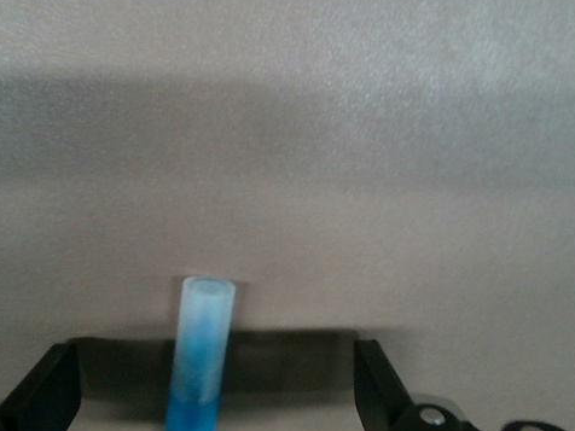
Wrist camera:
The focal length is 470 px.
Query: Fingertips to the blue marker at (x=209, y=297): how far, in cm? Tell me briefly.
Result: Around 3.8 cm to the blue marker.
